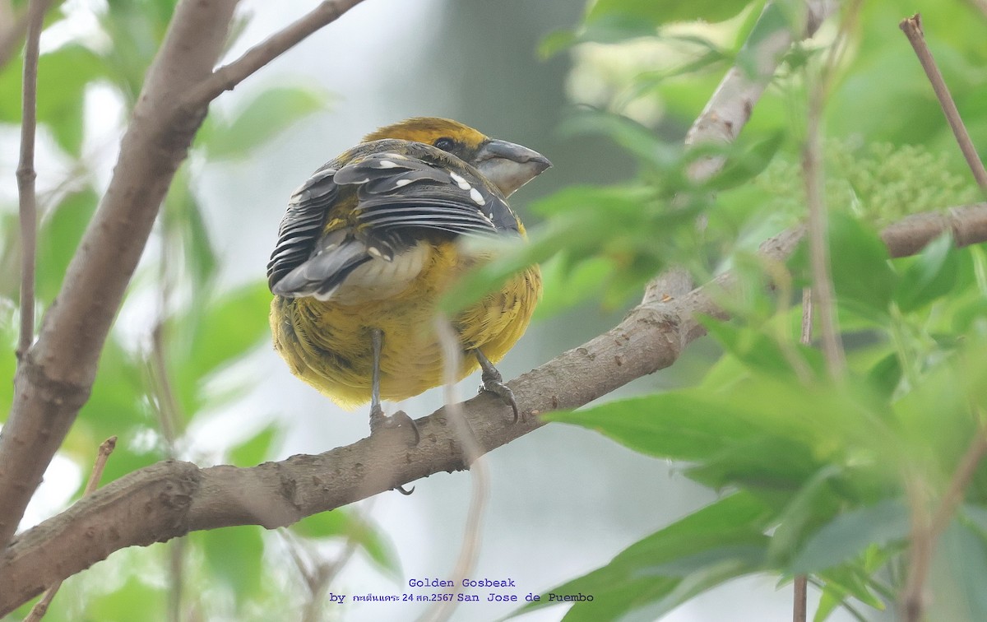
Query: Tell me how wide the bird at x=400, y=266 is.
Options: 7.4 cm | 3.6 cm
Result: 7.4 cm
